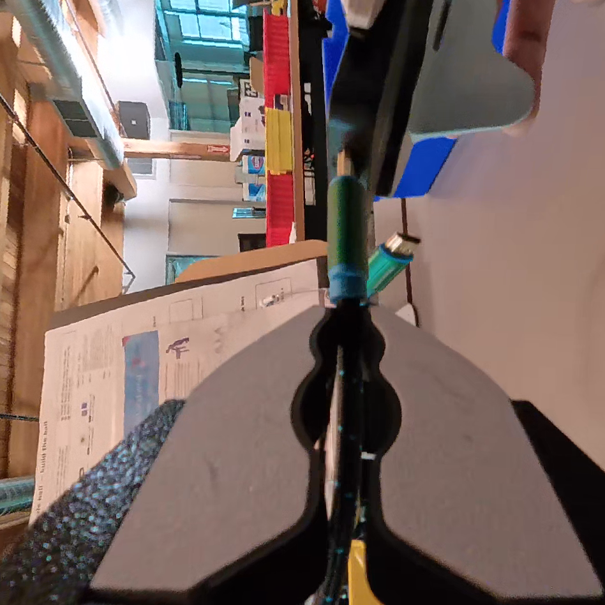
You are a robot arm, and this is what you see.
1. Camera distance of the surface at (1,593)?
0.063 meters
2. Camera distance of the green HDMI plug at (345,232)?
0.129 meters
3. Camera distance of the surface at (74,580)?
0.063 meters
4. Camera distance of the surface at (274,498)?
0.073 meters
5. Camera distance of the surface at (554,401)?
0.295 meters
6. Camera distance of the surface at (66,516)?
0.073 meters
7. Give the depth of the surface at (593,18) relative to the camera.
0.276 meters
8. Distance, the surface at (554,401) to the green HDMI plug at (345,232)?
0.233 meters
